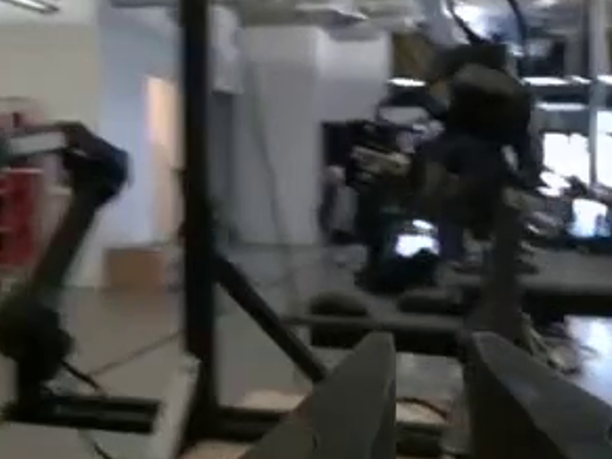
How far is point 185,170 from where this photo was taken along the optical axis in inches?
32.16

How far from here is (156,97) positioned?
226.25 inches

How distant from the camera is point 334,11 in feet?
17.318

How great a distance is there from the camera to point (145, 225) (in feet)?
18.639

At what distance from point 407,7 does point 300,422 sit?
5.460m

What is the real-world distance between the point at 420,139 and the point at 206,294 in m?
0.402

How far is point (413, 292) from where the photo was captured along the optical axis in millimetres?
1325

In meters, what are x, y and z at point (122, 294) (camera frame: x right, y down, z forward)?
(-1.386, 0.499, 5.386)

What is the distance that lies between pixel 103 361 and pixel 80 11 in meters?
2.847

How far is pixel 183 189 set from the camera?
2.688 feet

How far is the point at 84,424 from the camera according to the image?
911mm

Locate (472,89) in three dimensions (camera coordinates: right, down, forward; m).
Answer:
(0.126, -0.106, 0.505)

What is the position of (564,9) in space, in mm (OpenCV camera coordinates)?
(1926, -1638, 4914)

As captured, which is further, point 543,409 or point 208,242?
point 208,242

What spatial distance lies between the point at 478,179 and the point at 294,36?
16.840ft

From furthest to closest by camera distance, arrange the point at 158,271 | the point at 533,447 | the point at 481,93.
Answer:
the point at 158,271 → the point at 481,93 → the point at 533,447

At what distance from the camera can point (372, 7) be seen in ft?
17.020

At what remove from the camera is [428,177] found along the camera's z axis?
1.593ft

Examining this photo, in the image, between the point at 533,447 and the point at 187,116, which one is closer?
the point at 533,447

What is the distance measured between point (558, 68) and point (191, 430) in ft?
15.855

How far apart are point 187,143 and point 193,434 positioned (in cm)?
34.9

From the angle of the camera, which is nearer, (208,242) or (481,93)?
(481,93)

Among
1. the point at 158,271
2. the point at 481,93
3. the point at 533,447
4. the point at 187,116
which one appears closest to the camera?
the point at 533,447
